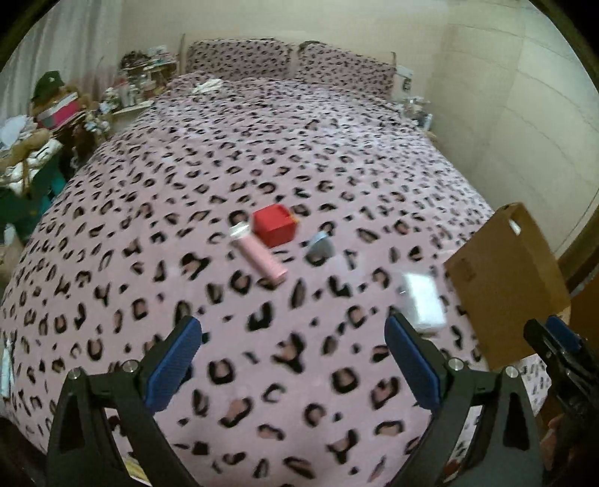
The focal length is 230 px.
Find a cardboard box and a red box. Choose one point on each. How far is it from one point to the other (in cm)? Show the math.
Cardboard box: at (489, 272), depth ≈ 26.0 cm
Red box: at (275, 225), depth ≈ 32.7 cm
Offset across the image ≈ 34.0 cm
Depth offset = 32.7 − 26.0 = 6.7 cm
Distance = √(offset across the image² + depth offset²) = √(34.0² + 6.7²) = 34.7 cm
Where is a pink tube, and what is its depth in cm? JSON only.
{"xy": [254, 251], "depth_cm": 31.2}
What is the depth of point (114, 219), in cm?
33.5
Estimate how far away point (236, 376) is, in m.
0.234
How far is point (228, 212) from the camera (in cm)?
38.1
